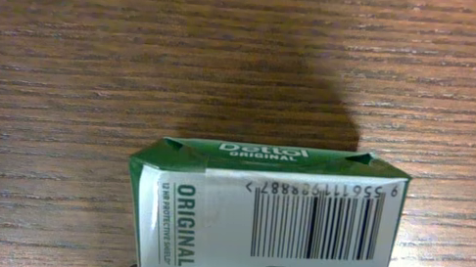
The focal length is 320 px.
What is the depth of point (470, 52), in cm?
8.3
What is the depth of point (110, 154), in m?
0.089
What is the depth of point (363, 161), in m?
0.073
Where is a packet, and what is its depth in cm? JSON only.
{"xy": [264, 225], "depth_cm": 6.2}
